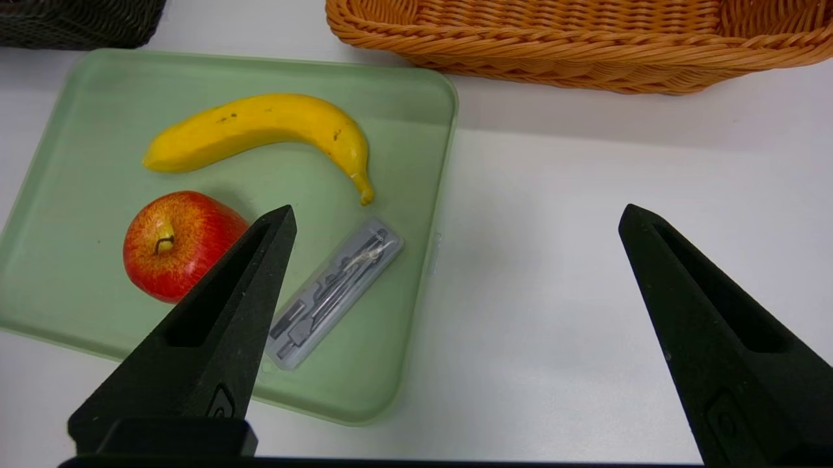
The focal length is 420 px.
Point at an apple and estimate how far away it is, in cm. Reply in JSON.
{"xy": [186, 228], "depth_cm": 27.2}
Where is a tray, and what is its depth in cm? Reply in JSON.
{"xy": [73, 304], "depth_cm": 35.3}
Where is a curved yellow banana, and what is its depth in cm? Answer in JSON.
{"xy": [264, 119], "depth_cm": 32.2}
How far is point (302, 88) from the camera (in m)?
0.365
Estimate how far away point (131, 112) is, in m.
0.394
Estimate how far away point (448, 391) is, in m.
0.284
